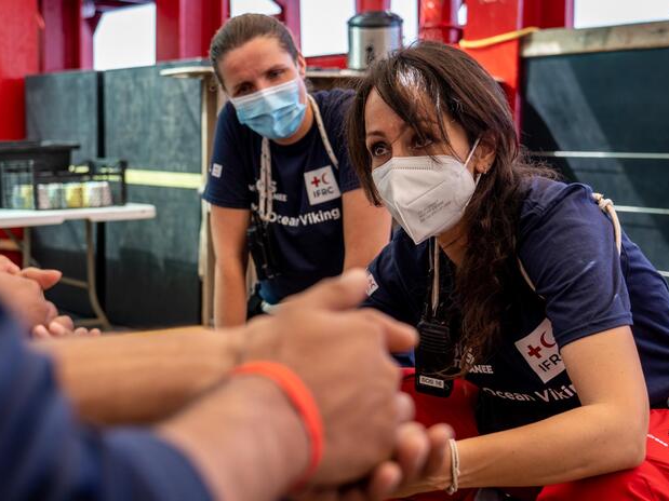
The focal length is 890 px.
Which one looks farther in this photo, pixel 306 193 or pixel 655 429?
pixel 306 193

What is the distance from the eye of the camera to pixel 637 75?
4.26 metres

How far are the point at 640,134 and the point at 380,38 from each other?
1389mm

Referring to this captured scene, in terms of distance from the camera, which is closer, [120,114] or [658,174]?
[658,174]

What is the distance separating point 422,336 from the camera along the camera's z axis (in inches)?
72.4

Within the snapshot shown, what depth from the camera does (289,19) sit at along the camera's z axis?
790 cm

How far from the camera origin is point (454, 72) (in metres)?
1.71

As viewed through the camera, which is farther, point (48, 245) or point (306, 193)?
point (48, 245)

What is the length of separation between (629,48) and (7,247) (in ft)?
17.2

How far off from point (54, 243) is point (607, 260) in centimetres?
627

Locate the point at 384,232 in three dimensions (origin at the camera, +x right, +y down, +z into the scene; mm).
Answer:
(145, -52, 2599)

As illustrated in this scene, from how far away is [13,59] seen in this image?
772cm

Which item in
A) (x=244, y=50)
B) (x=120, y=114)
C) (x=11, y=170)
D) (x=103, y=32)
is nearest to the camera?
(x=244, y=50)

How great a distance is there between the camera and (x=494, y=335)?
1734 millimetres

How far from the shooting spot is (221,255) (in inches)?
114

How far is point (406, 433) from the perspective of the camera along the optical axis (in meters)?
0.85

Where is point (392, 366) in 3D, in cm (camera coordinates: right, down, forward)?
(5, 11, 82)

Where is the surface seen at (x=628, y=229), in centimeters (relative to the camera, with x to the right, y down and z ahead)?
(142, -10, 435)

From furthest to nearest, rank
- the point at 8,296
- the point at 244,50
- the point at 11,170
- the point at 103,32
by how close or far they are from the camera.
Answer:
the point at 103,32
the point at 11,170
the point at 244,50
the point at 8,296

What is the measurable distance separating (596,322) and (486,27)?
3619 millimetres

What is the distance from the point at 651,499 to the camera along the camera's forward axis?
150 centimetres

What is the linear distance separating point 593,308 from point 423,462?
69 centimetres

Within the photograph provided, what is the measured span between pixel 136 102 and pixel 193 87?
74cm
